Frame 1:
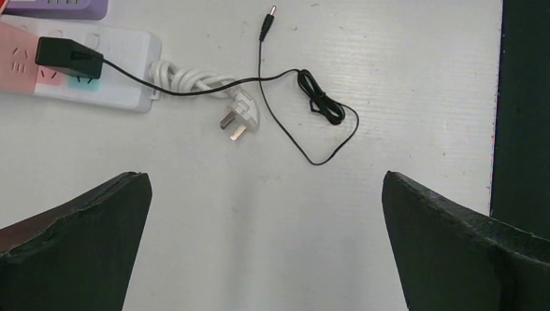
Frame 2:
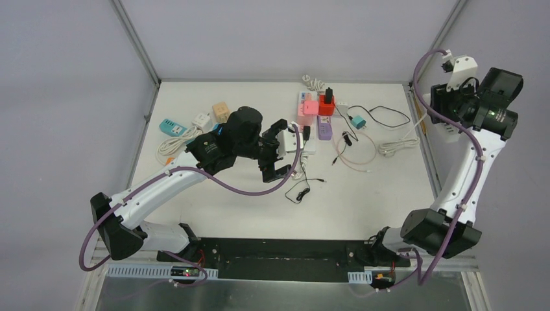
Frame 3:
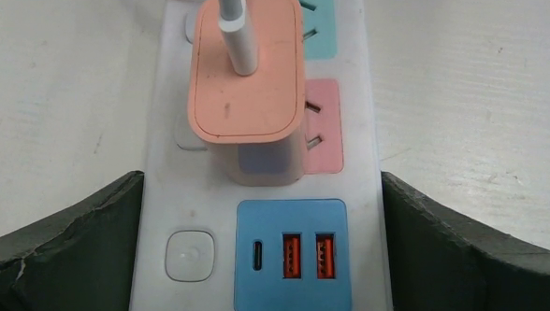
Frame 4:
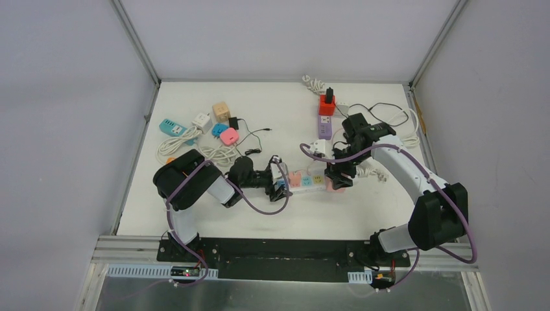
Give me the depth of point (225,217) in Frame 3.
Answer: It's 12.5 cm away.
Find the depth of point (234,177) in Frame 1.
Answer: The depth is 41.5 cm.
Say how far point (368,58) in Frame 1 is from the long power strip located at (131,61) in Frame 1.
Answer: Approximately 24.3 cm.
